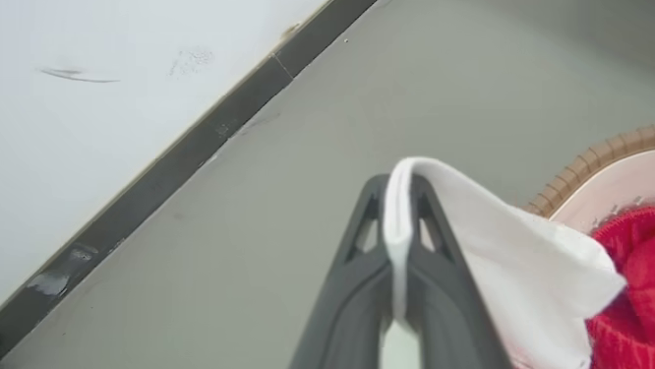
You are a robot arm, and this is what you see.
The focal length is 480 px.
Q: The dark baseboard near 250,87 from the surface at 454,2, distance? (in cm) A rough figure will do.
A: My estimate is 27 cm.
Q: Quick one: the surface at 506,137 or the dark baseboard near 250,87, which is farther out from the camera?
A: The dark baseboard near 250,87, I'd say.
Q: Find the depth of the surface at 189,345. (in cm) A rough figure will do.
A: About 51 cm.
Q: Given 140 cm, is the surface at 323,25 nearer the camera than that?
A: yes
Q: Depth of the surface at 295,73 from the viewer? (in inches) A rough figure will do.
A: About 24 in from the camera.
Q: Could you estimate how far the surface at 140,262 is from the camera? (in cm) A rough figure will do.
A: Roughly 59 cm from the viewpoint.
